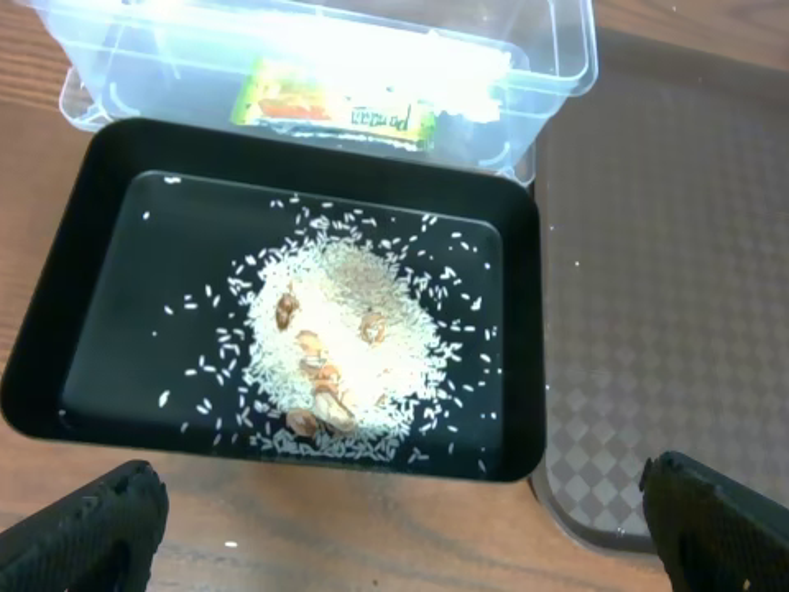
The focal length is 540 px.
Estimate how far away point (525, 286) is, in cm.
33.4
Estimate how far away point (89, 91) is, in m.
0.329
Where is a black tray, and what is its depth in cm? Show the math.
Location: (104, 352)
Endpoints: (42, 273), (540, 326)
Size in the image = √((540 - 42)² + (326 - 273)²) = 501 px
Actual size ≈ 27.2 cm
Depth = focal length × actual size / size in the image = 540 × 27.2 / 501 = 29.3 cm
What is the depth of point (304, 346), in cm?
31.3
